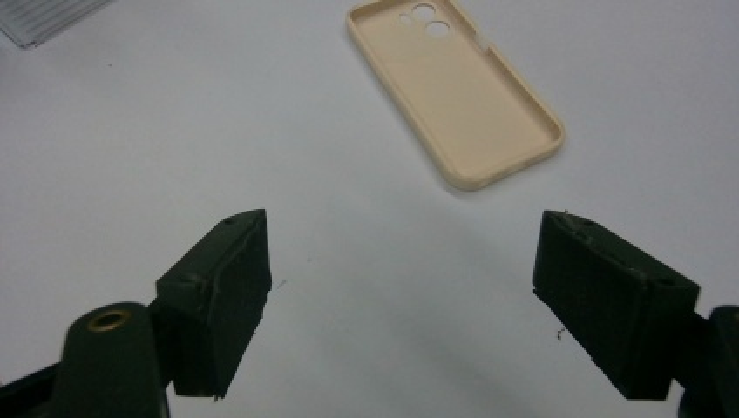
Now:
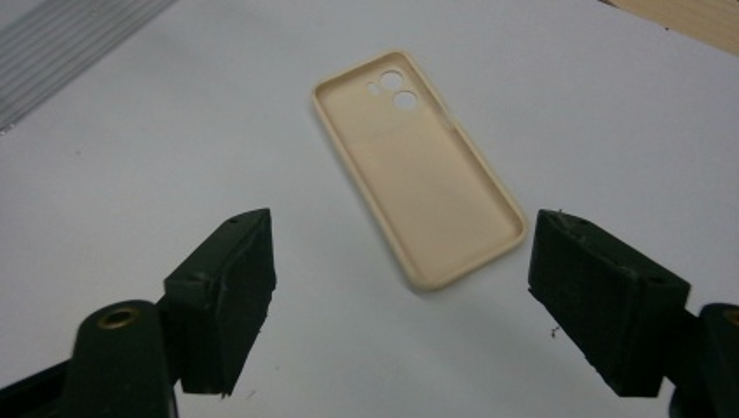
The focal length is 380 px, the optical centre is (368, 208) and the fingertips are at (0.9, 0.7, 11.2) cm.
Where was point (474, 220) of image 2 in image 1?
[511, 128]
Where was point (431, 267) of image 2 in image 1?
[469, 168]
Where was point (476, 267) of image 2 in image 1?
[514, 169]
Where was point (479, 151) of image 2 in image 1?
[513, 71]
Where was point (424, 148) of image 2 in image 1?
[458, 68]
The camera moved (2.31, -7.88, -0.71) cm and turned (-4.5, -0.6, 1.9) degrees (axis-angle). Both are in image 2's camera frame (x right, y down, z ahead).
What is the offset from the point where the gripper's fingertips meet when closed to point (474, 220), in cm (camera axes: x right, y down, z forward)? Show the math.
In image 1: (511, 128)
Lens distortion: small
Without the rotation = (511, 128) rotated by (4.5, 0.6, -1.9) degrees = (515, 91)
Parallax in y = 91 − 220 = -129 px
Pixels from centre = 91 − 208 = -117 px
Depth = (focal length × move down − pixels from centre × move ahead) ÷ parallax = (380 × (-7.88) − (-117) × (-0.71)) ÷ (-129) = (-2994.4 − 83.07) ÷ (-129) = -3077.47 ÷ (-129) = 23.9 cm
Right of the camera = (x − centre x) × depth ÷ focal length = (474 − 368) × 23.9 ÷ 380 = 6.7 cm
Down from the camera = (y − centre y) × depth ÷ focal length = (220 − 208) × 23.9 ÷ 380 = 0.8 cm
From the fingertips = (right, down, depth) − fingertips = (6.7, 0.8, 23.9) − (0.9, 0.7, 11.2) = (5.8, 0.1, 12.7) cm
Is that point where the fingertips would close? no
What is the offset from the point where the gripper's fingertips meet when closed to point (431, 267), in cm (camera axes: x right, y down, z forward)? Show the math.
In image 1: (469, 168)
Lens distortion: small
Without the rotation = (469, 168) rotated by (4.5, 0.6, -1.9) degrees = (473, 134)
Parallax in y = 134 − 267 = -133 px
Pixels from centre = 134 − 208 = -74 px
Depth = (focal length × move down − pixels from centre × move ahead) ÷ parallax = (380 × (-7.88) − (-74) × (-0.71)) ÷ (-133) = (-2994.4 − 52.54) ÷ (-133) = -3046.94 ÷ (-133) = 22.9 cm
Right of the camera = (x − centre x) × depth ÷ focal length = (431 − 368) × 22.9 ÷ 380 = 3.8 cm
Down from the camera = (y − centre y) × depth ÷ focal length = (267 − 208) × 22.9 ÷ 380 = 3.6 cm
From the fingertips = (right, down, depth) − fingertips = (3.8, 3.6, 22.9) − (0.9, 0.7, 11.2) = (2.9, 2.9, 11.7) cm
Is that point where the fingertips would close? no
